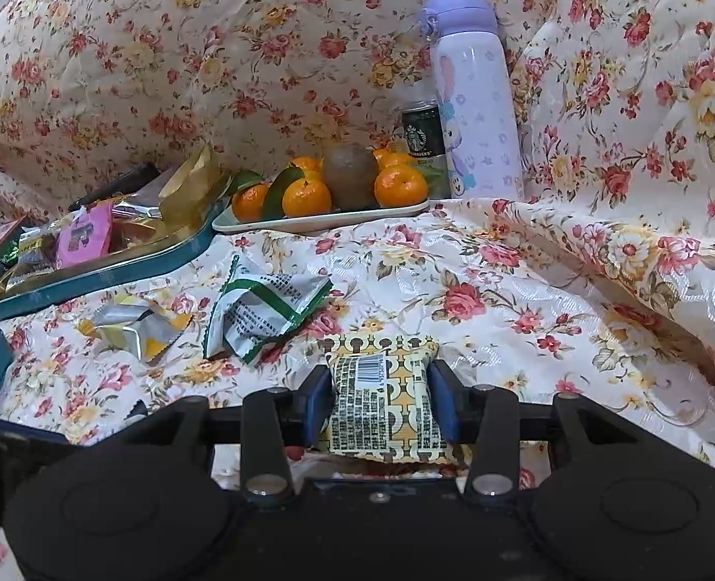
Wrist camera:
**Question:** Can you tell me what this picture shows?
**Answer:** A black gripper holds a patterned snack packet over a floral cloth, with other wrapped snacks, trays of treats and orange fruit, and a pale purple bottle behind it.

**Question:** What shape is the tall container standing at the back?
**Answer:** It is a tall, upright cylinder with a rounded lid.

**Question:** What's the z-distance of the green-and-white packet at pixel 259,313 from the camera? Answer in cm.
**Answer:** 19.5 centimeters

